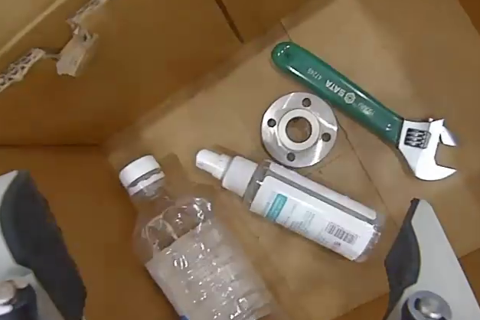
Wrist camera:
What's the physical length of the printed label at [309, 208]? A rough figure will do.
Answer: Maybe 8 cm.
Tell me how far into the scene the printed label at [309, 208] sits, measured from the camera. A rough figure will do.
Answer: Somewhere near 25 cm.
width of the printed label at [309, 208]? A rough figure will do.
Answer: Best guess: 4 cm.
From where this photo was taken, how far away is the white cap at [140, 172]? A rough figure will do.
Answer: Somewhere near 27 cm.
